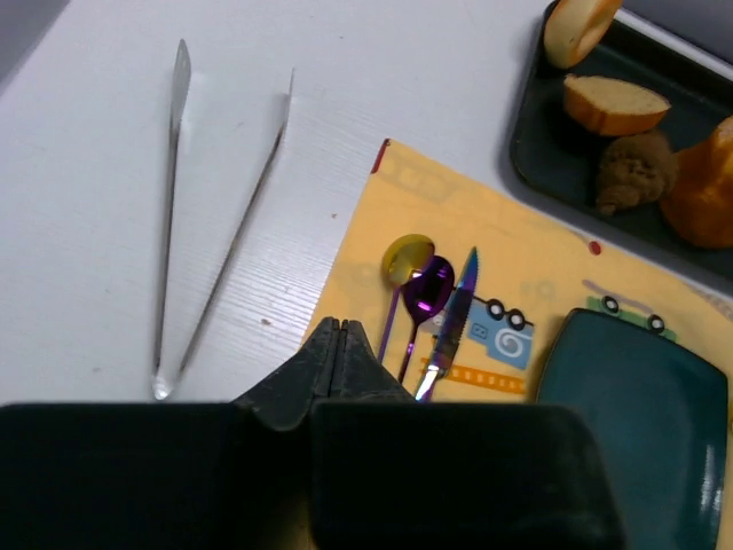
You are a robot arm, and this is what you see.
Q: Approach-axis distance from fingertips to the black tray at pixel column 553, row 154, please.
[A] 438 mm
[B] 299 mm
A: [B]
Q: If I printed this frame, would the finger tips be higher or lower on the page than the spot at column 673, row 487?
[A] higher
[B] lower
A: [A]
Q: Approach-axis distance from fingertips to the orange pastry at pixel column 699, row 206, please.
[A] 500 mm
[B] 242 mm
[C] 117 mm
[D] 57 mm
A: [B]
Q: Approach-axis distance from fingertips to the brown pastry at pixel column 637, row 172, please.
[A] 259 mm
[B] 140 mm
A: [A]
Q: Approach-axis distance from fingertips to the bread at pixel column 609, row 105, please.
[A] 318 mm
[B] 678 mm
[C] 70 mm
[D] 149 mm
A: [A]
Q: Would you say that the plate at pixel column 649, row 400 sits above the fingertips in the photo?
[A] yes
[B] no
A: [B]
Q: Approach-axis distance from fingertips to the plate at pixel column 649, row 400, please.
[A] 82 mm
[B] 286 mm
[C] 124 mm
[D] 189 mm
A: [A]
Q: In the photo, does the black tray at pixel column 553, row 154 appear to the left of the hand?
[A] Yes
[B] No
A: [B]
